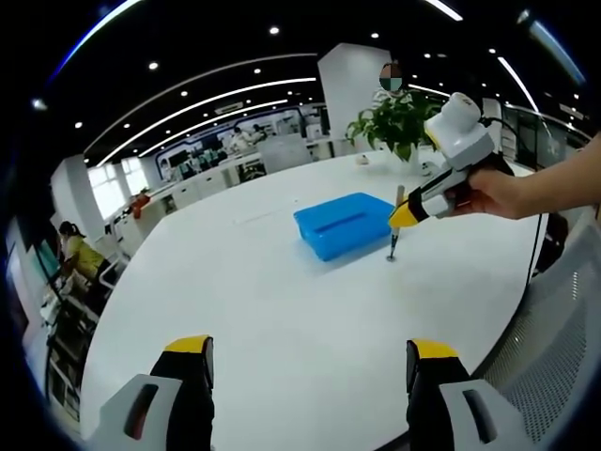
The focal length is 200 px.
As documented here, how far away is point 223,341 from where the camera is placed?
22.8 centimetres

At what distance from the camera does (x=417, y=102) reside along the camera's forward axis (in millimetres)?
500

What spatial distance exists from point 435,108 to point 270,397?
0.885 meters

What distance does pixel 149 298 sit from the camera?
1.073 ft

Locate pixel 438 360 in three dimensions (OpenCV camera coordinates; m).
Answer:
(0.060, 0.056, 0.067)

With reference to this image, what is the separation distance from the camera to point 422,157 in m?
0.911

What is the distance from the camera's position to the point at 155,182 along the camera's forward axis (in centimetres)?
435.7

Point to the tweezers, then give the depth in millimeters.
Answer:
(393, 242), 286 millimeters

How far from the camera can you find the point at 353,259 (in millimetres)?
325

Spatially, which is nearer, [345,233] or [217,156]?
[345,233]

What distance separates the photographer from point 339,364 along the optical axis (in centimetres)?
18.3

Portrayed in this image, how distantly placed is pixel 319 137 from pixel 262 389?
3.769m

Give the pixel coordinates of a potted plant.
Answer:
[399, 117]

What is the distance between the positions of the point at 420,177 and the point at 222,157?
5204mm

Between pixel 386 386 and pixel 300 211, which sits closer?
pixel 386 386

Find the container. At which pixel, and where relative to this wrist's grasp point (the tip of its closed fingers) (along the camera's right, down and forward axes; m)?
(346, 224), offset (0.072, -0.098, 0.303)

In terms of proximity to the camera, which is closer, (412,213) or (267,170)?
(412,213)

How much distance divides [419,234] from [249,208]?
0.526 meters

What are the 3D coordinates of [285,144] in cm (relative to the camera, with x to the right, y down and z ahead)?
(-22.7, -89.7, 163.5)

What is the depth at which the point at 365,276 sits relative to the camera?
287 mm
